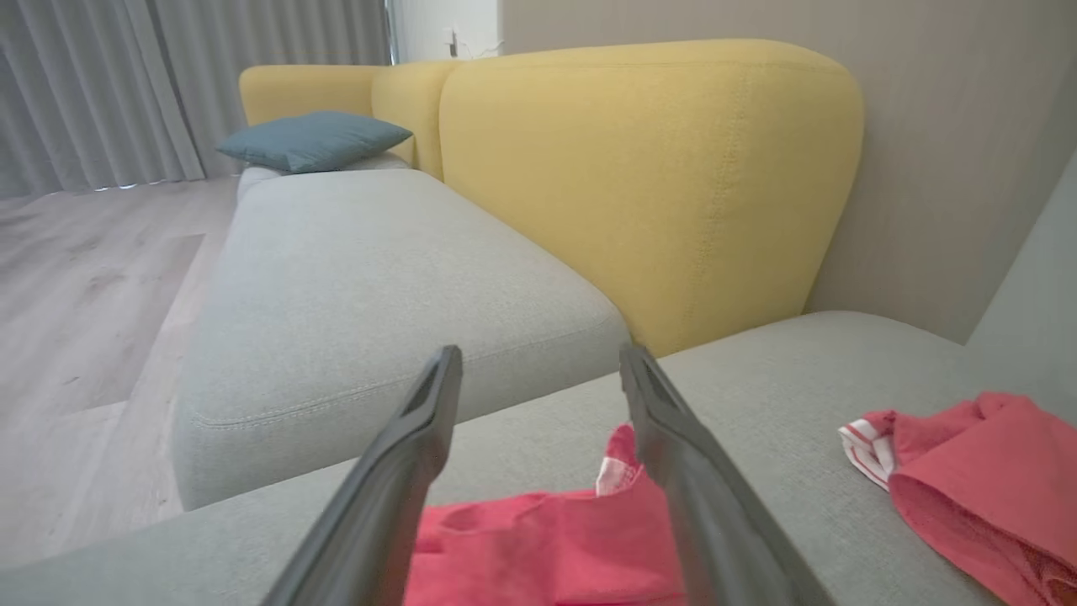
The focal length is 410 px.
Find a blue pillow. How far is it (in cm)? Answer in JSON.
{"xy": [311, 140], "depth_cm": 127.7}
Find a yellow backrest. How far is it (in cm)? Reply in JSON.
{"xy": [655, 185], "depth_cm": 54.6}
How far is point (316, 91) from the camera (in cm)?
214.2
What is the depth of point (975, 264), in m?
0.517
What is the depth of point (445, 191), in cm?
109.6
